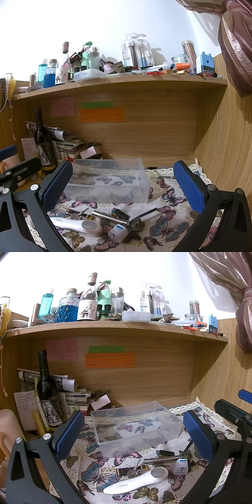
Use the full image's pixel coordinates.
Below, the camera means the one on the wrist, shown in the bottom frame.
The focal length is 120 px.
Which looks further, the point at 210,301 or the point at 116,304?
the point at 210,301

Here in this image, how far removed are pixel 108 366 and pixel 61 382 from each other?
0.675 feet

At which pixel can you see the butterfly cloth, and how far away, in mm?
(95, 471), 223 mm

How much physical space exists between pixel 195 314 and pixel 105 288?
0.366 m

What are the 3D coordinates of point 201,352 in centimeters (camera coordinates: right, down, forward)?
(36.2, -12.2, 47.9)

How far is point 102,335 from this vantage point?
44.0cm

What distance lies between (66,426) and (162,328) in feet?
0.921

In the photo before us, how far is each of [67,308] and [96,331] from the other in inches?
4.15

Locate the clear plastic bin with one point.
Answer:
(136, 426)

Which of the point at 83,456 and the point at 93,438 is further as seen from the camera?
the point at 93,438

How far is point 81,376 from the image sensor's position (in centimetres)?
47.1

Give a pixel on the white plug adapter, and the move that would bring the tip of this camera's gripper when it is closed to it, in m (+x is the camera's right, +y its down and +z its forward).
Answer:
(180, 463), offset (0.117, 0.170, 0.076)

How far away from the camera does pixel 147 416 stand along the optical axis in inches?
18.79

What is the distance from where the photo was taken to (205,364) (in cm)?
46.0

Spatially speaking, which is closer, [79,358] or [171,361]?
[79,358]

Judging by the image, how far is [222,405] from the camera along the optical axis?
0.103 metres

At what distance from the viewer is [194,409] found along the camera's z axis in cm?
49.0

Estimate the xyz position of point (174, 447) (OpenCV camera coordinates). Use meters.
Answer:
(0.145, 0.217, 0.299)

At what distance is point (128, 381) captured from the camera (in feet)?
1.689

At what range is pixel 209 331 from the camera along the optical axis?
0.361 metres
